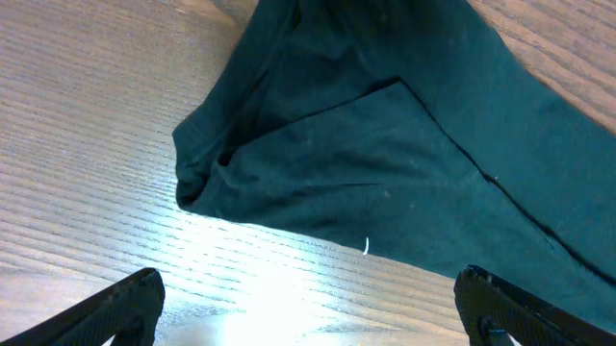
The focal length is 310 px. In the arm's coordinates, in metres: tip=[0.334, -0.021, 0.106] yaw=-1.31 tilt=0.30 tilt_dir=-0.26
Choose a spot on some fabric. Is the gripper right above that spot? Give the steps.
Fabric: pixel (375, 130)
Going straight down, the gripper lands at: (283, 190)
Offset right in the image ~ 0.061 m
Offset up in the image ~ 0.039 m
Image right, in the arm's axes = (cos(yaw), sin(yaw)) = (cos(-1.31), sin(-1.31)) = (0.258, -0.966)
Image up, in the arm's axes = (-sin(yaw), cos(yaw)) = (0.966, 0.258)
Move = offset right * image right + offset up * image up = 0.061 * (0.258, -0.966) + 0.039 * (0.966, 0.258) = (0.053, -0.049) m
New position = tip + move = (0.334, -0.021) + (0.053, -0.049) = (0.387, -0.070) m
Distance to move = sqrt(0.053**2 + (-0.049)**2) = 0.072 m
Lined up (within 0.02 m)? 0.072 >= 0.02, so no
